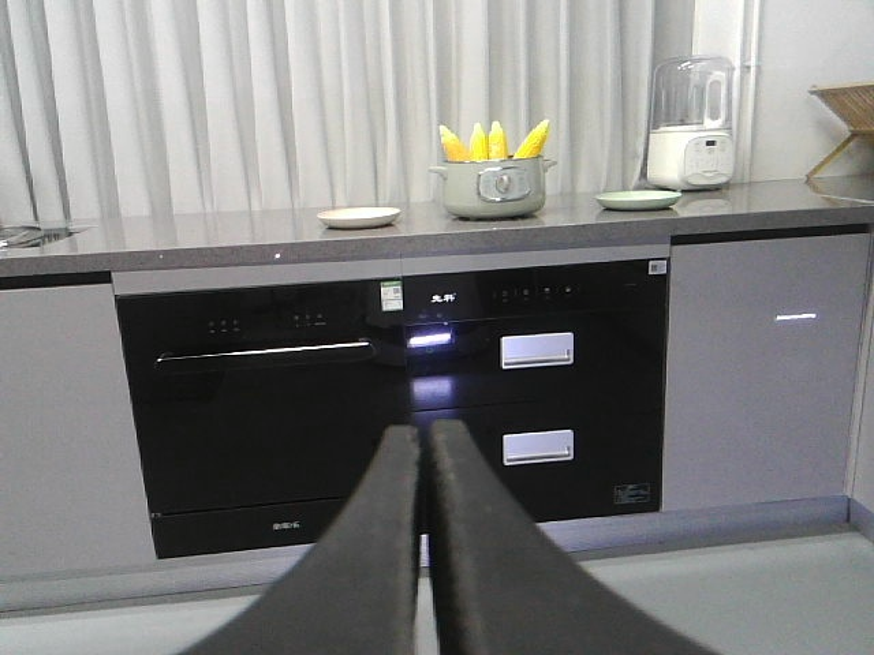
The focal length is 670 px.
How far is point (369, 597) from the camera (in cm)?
6.7
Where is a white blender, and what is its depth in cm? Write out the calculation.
Position in the image: (690, 156)
Opposite edges: (650, 122), (729, 122)
Size in pixels = 729 - 650 = 79 px
Actual size ~ 21.4 cm
Depth = focal length * actual size / size in pixels = 670 * 21.4 / 79 = 181.5 cm
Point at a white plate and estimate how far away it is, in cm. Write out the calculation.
Position in the image: (350, 217)
Opposite edges: (320, 218), (395, 218)
Size in pixels = 395 - 320 = 75 px
Actual size ~ 17.1 cm
Depth = focal length * actual size / size in pixels = 670 * 17.1 / 75 = 152.8 cm
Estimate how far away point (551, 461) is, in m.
1.567
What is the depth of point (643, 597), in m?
1.489
